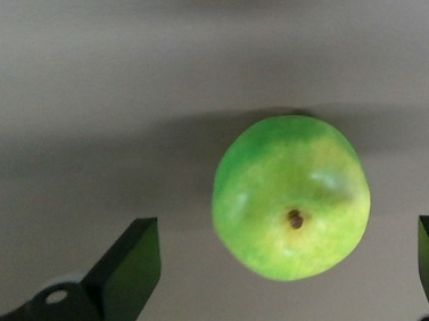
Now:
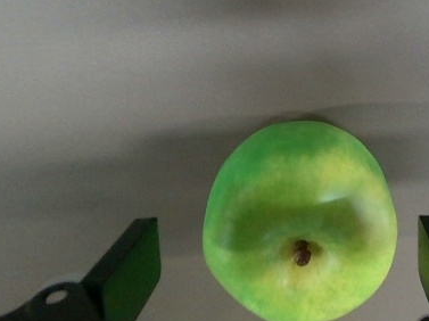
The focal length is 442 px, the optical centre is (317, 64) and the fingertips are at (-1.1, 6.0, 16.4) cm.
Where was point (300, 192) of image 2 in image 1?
[297, 169]
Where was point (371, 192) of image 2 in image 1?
[352, 172]
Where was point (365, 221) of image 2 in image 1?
[347, 194]
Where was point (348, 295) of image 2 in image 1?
[332, 252]
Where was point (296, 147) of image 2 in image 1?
[293, 134]
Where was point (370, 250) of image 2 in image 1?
[350, 217]
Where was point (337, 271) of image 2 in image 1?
[323, 233]
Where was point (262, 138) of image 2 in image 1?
[263, 127]
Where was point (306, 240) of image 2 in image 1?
[299, 209]
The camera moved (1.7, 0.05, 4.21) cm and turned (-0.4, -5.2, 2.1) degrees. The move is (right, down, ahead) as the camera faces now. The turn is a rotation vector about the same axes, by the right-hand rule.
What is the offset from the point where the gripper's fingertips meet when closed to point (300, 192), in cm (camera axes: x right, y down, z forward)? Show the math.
In image 1: (297, 169)
Lens distortion: small
Corrected for the turn = (297, 169) rotated by (0.4, 5.2, -2.1) degrees = (341, 166)
Parallax in x = 341 - 300 = 41 px
Pixels from centre = 341 - 317 = 24 px
Depth = (focal length * move right - pixels from centre * move ahead) / parallax = (442 * 1.7 - 24 * 4.21) / 41 = (751.4 - 101.04) / 41 = 650.36 / 41 = 15.9 cm
Right of the camera = (x - centre x) * depth / focal length = (300 - 317) * 15.9 / 442 = -0.6 cm
Down from the camera = (y - centre y) * depth / focal length = (192 - 64) * 15.9 / 442 = 4.6 cm
Offset = (right, down, depth) - fingertips = (-0.6, 4.6, 15.9) - (-1.1, 6.0, 16.4) = (0.5, -1.4, -0.5) cm
Between the fingers? maybe
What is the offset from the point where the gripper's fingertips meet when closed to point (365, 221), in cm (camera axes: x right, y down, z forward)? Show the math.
In image 1: (347, 194)
Lens distortion: small
Corrected for the turn = (347, 194) rotated by (0.4, 5.2, -2.1) degrees = (392, 190)
Parallax in y = 190 - 221 = -31 px
Pixels from centre = 190 - 64 = 126 px
Depth = (focal length * move down - pixels from centre * move ahead) / parallax = (442 * 0.05 - 126 * 4.21) / (-31) = (22.1 - 530.46) / (-31) = -508.36 / (-31) = 16.4 cm
Right of the camera = (x - centre x) * depth / focal length = (365 - 317) * 16.4 / 442 = 1.8 cm
Down from the camera = (y - centre y) * depth / focal length = (221 - 64) * 16.4 / 442 = 5.8 cm
Offset = (right, down, depth) - fingertips = (1.8, 5.8, 16.4) - (-1.1, 6.0, 16.4) = (2.9, -0.2, 0.0) cm
Between the fingers? maybe
